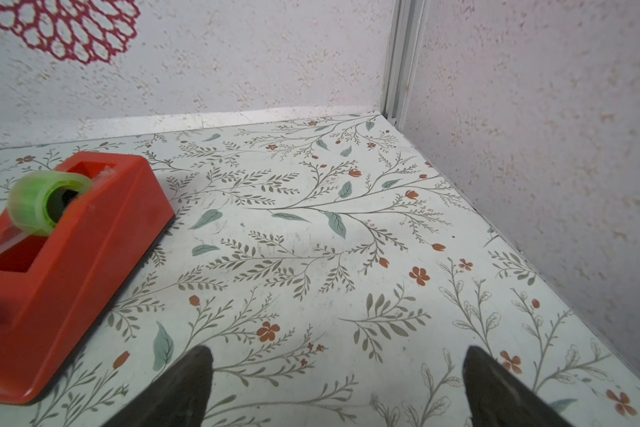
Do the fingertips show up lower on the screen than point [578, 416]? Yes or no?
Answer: no
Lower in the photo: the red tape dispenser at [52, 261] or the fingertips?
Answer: the fingertips
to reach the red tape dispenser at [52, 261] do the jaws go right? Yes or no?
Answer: no
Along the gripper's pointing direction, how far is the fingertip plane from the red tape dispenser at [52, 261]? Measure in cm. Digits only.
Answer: 6.2
